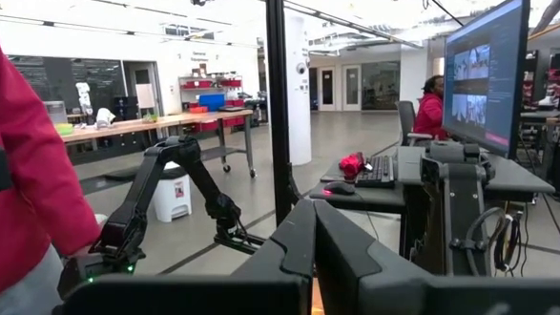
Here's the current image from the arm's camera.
**Which object lies further away from the lens, the point at (330,305) or the point at (151,41)?**
the point at (151,41)

**Distance, the point at (151,41) to the point at (228,73)? Give it in centimetres.**
approx. 141 centimetres

**What's the as-the-crow-flies distance from the point at (330,305) to the point at (251,225)? Give it in centimetres.**
approx. 289 centimetres

**Is the point at (40,8) more distant from the camera than 200 centimetres?**
yep

**What's the depth to the point at (188,262)? Give it in centimetres.**
approx. 240 centimetres

**Am I right that the point at (228,73) is closer to the camera than the point at (251,225), or not?**
nope

**Where along the depth axis is the point at (417,5), counting from the camera? Give it in centimetres.**
approx. 463 centimetres

